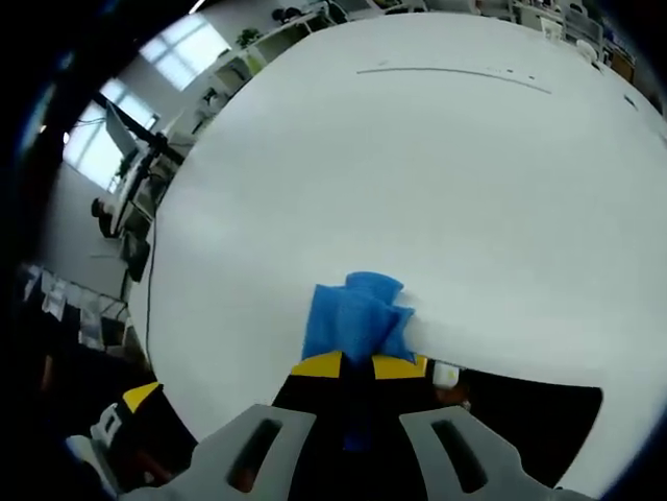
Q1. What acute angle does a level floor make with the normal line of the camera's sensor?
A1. 58 deg

